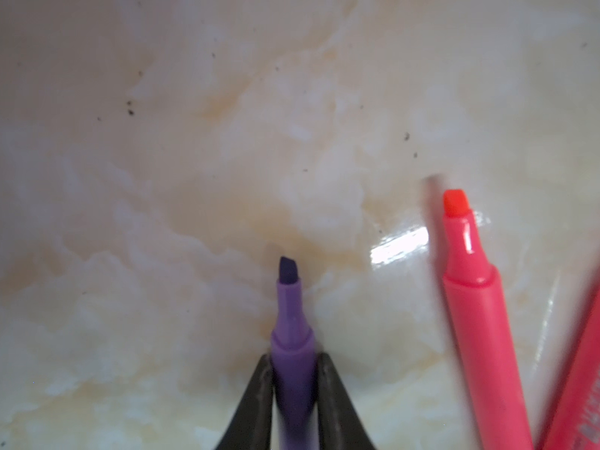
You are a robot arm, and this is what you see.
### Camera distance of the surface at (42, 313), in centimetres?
8.6

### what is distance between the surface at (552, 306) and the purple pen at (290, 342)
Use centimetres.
8.3

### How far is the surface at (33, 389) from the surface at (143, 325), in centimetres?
5.7

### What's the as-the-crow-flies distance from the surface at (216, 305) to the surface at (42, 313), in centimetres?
6.2

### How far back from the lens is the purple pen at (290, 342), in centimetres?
7.9

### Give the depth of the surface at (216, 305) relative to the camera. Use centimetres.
8.3

